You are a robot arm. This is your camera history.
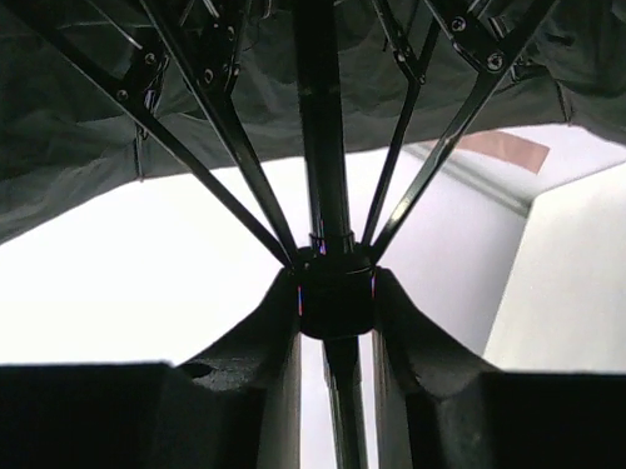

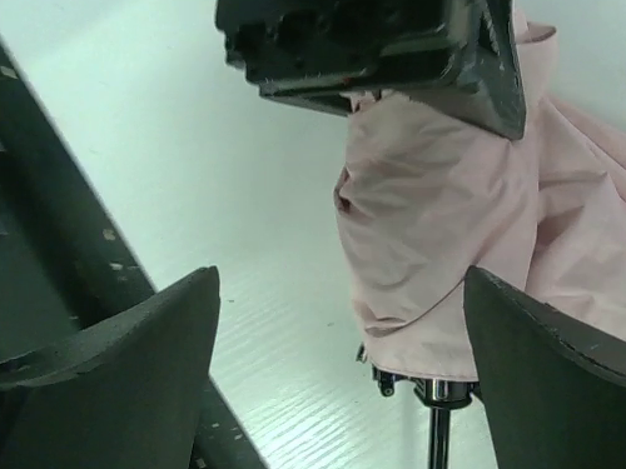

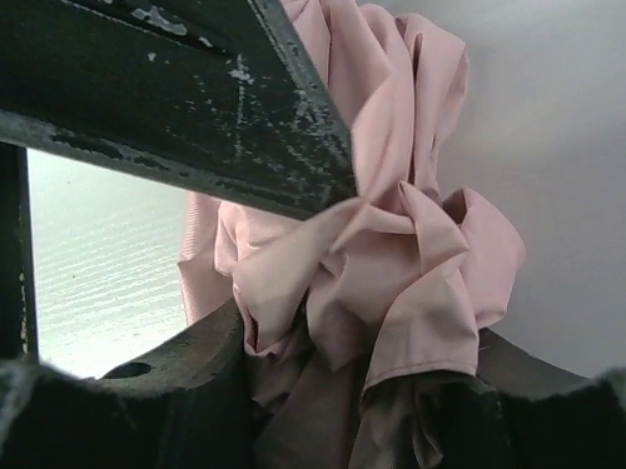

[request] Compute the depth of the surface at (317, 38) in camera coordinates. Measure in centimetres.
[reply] 11.5
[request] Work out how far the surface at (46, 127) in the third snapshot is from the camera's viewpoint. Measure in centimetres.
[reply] 8.5
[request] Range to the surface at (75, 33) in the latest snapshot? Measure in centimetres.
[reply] 8.2
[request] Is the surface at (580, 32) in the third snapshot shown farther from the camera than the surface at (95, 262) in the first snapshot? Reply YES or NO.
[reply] NO
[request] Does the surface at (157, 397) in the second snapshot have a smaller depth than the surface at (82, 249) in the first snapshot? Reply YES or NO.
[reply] YES
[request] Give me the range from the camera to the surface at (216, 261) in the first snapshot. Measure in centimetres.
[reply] 75.8
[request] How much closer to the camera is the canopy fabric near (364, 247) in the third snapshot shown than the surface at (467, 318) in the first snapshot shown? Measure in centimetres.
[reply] 73.2
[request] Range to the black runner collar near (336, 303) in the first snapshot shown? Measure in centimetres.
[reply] 12.3
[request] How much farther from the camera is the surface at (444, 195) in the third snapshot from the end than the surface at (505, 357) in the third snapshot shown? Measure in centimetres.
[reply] 77.6
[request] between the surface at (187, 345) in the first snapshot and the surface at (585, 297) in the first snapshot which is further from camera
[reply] surface at (187, 345) in the first snapshot
